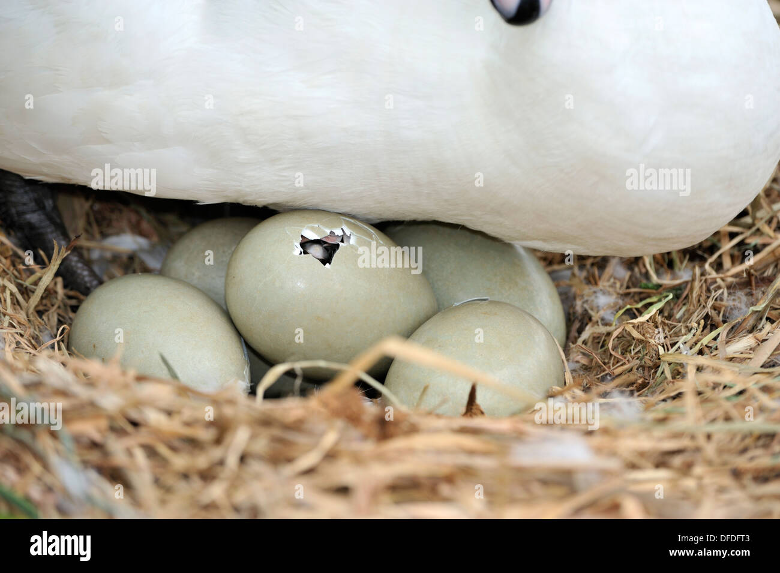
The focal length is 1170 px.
Query: Please determine whether the point at column 751, row 244 is closer to the camera than the cracked egg at pixel column 323, row 289. Return a boolean.
Result: False
Query: Between the cracked egg at pixel column 323, row 289 and the point at column 356, row 105, how far is it (centimeters)?
Result: Approximately 9.0 centimetres.
Query: Range to the point at column 356, row 105 (centimeters)?
Result: It's about 54.3 centimetres away.
Query: What's the camera depth reading for the point at column 702, row 112 (centimeters)?
Result: About 50.6 centimetres from the camera.
Query: distance camera the point at column 269, row 59
I need it in centimeters.
Result: 54.6 centimetres or so.
Query: How far do you reckon the point at column 269, row 59 is from the point at column 702, row 112 (centimeters)?
Result: Best guess: 19.8 centimetres.
